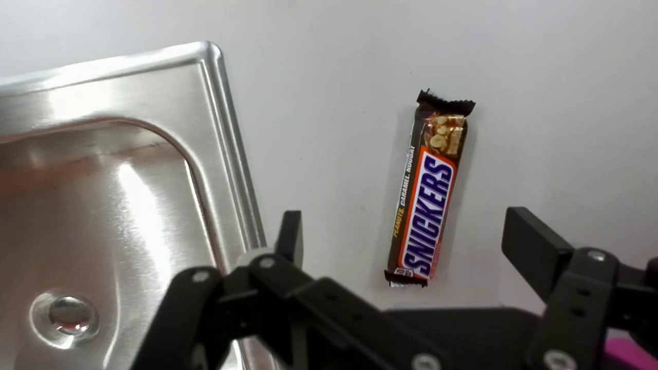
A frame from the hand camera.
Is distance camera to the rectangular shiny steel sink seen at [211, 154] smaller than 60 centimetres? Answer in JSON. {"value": true}
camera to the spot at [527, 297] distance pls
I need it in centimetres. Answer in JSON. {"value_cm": 27.3}
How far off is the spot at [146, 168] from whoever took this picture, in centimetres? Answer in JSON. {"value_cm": 24.0}
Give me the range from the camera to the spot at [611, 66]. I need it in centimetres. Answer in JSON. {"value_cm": 23.6}
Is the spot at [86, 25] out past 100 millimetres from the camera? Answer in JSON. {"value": true}
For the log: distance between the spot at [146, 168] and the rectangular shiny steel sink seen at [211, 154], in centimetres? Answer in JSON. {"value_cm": 4.3}
